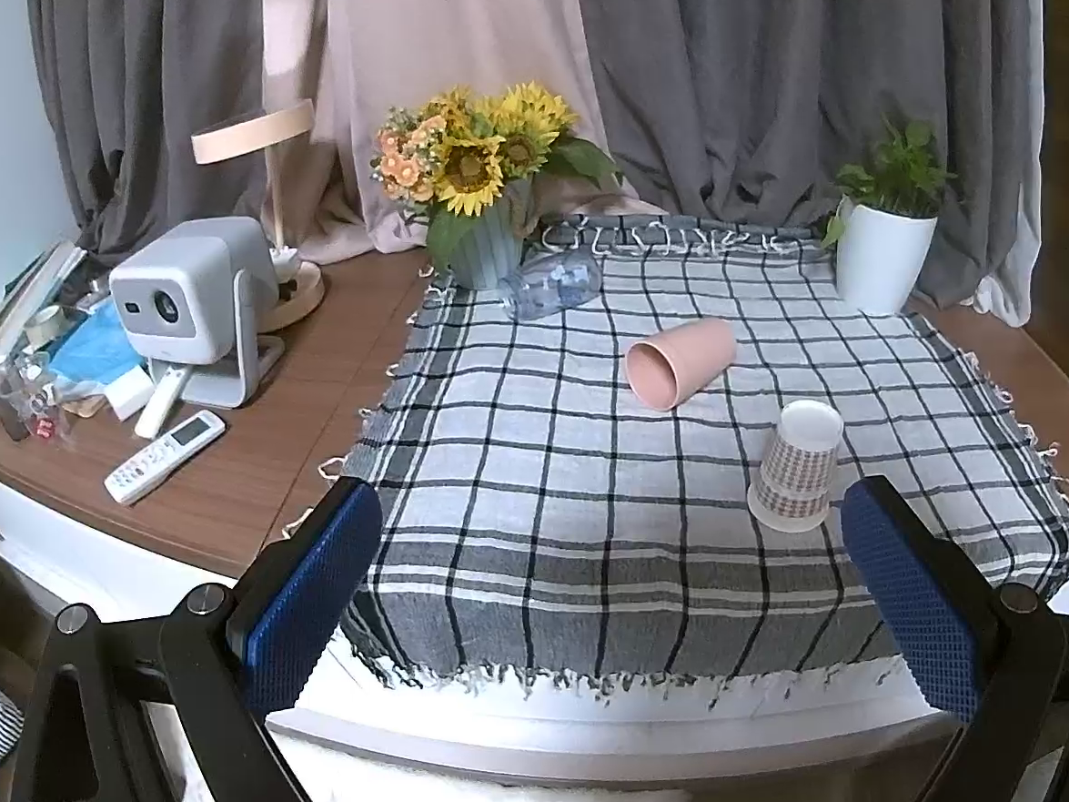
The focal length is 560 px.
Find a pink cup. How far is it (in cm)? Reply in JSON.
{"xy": [680, 360], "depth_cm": 53.2}
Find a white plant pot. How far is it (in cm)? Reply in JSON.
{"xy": [884, 256], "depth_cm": 68.5}
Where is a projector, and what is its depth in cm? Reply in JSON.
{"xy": [186, 297], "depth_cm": 44.0}
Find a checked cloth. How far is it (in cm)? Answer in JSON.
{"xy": [528, 479], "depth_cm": 47.5}
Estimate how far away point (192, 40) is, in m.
0.614
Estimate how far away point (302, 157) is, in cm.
79.9
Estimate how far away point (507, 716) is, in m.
0.495
